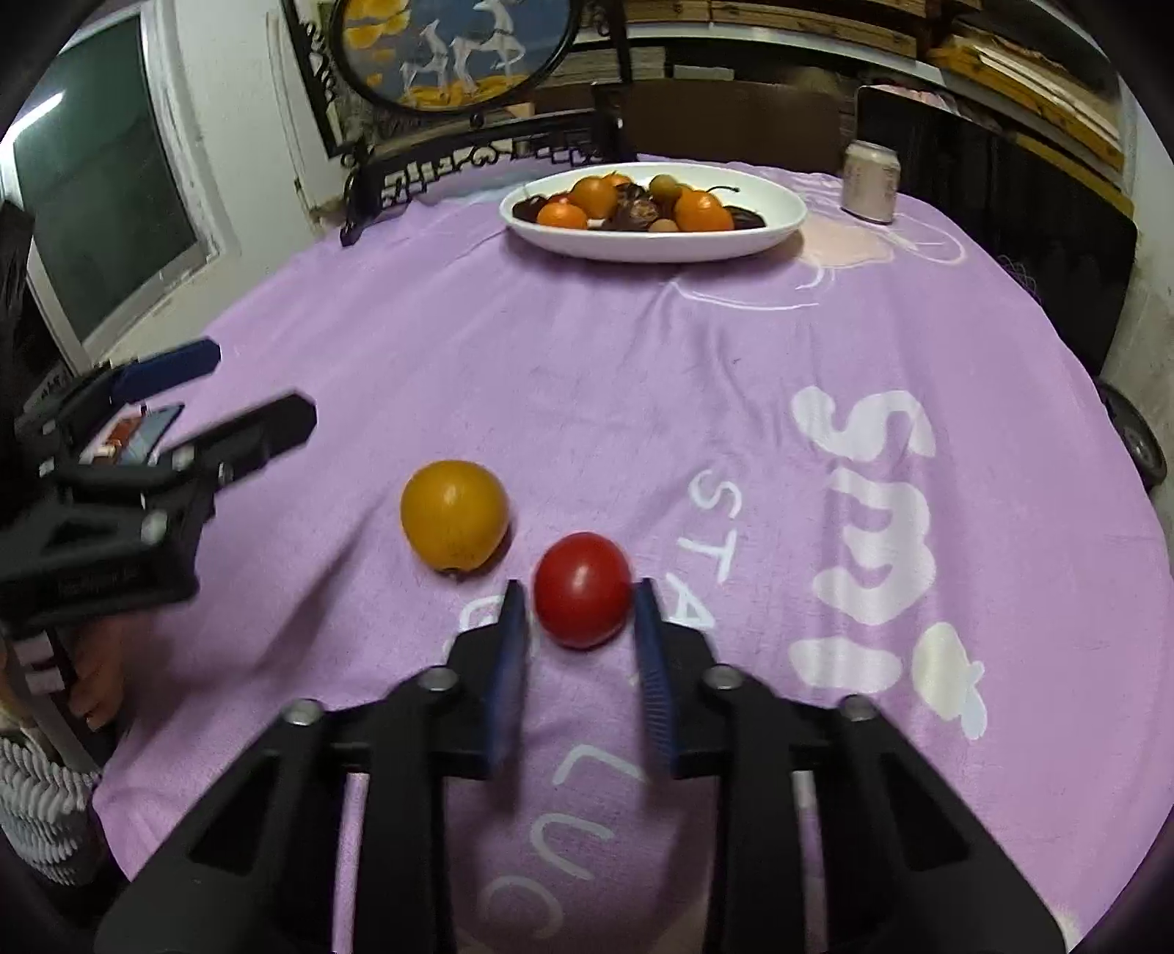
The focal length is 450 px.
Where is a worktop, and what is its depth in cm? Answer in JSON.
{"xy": [734, 352], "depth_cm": 21.1}
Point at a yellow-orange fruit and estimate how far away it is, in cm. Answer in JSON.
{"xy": [453, 515], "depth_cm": 13.2}
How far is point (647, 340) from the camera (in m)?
0.225
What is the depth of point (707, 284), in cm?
26.1
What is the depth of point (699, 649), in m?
0.091
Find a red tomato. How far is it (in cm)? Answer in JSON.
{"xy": [582, 589], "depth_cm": 11.6}
